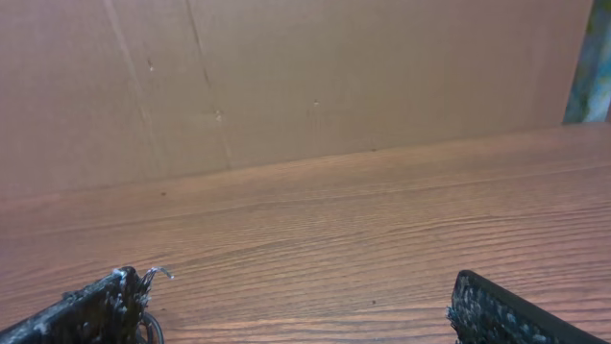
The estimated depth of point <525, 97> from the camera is 0.580 m.
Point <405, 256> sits 0.353 m from the camera.
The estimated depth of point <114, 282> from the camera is 0.079 m.
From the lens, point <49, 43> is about 0.547 m away.
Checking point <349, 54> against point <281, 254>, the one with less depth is point <281, 254>.
